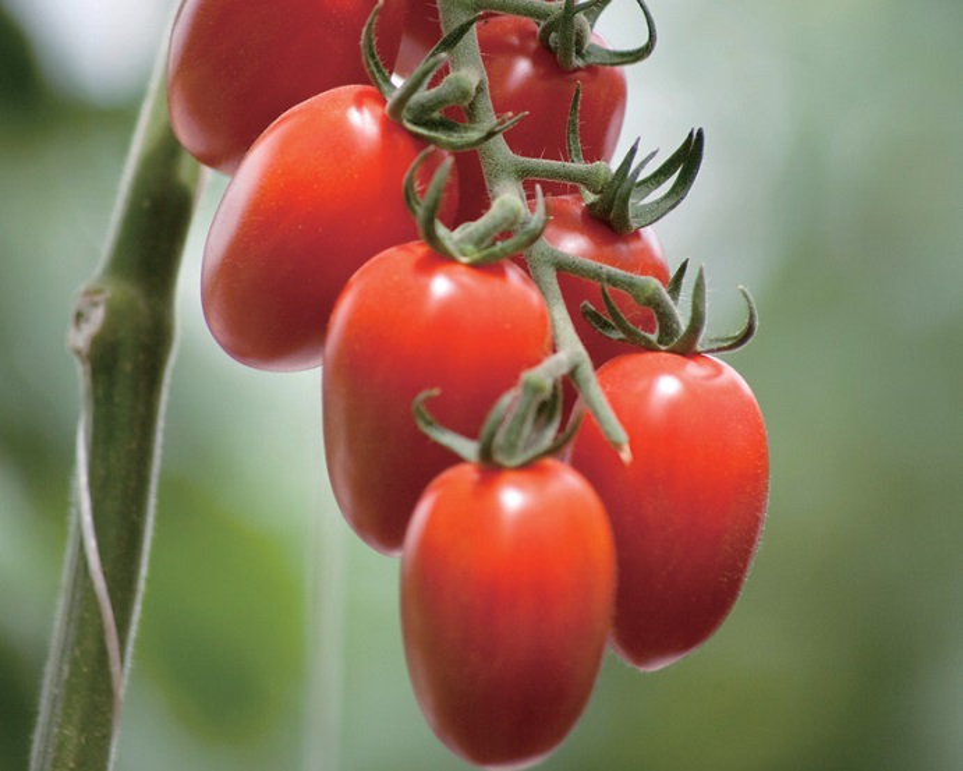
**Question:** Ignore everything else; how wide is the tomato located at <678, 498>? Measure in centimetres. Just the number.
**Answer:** 2.2

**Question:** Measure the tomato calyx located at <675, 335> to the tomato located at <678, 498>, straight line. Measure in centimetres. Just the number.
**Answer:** 2.4

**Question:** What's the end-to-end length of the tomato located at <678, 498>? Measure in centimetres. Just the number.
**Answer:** 4.1

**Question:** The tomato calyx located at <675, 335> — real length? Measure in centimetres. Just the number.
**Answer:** 2.3

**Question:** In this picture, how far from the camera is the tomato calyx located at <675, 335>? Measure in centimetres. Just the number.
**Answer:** 27.8

